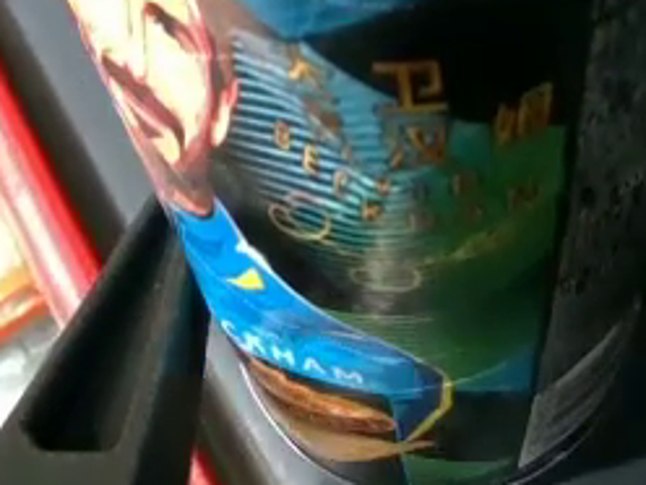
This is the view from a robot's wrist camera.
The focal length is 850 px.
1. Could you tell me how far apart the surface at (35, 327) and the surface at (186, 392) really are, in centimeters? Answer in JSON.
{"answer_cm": 117.5}
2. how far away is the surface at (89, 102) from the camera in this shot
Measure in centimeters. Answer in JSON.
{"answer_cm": 21.2}
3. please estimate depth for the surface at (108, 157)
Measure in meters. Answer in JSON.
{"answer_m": 0.203}
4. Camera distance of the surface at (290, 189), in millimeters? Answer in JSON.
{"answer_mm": 71}
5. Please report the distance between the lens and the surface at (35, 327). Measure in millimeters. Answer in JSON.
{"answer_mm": 1211}
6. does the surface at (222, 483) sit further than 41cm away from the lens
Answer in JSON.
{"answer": false}
